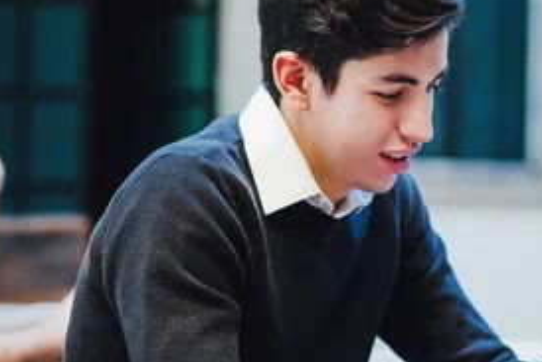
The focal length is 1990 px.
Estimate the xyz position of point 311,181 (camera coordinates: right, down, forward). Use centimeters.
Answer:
(5, 0, 247)

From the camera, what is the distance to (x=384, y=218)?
268 centimetres

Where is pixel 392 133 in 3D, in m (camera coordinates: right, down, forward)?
(0.15, -0.06, 2.41)

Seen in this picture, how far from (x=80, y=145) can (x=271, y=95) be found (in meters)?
6.30

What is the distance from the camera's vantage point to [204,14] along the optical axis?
29.4 ft

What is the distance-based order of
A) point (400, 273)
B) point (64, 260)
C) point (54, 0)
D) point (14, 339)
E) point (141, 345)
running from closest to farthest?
point (141, 345) < point (400, 273) < point (14, 339) < point (64, 260) < point (54, 0)

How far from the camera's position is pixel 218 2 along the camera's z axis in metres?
8.76

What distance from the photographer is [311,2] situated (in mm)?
2414

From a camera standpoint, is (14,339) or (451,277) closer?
(451,277)

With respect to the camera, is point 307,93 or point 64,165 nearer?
point 307,93

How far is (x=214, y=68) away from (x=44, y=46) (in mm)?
744

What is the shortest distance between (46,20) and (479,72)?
1978 millimetres

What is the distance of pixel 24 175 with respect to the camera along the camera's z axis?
8.61m

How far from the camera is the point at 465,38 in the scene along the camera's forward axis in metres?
8.99

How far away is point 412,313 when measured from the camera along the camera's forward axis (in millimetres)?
2792

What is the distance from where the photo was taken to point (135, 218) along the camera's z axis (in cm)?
234

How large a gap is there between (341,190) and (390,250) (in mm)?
183

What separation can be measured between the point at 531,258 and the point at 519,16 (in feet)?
3.65

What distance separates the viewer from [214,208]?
2363mm

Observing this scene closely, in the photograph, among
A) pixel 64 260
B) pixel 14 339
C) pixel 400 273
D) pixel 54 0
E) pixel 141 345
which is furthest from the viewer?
pixel 54 0

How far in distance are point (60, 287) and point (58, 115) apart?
9.35 feet

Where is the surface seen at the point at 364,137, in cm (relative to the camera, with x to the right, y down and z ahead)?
(11, -5, 242)

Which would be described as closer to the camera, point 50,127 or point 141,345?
point 141,345
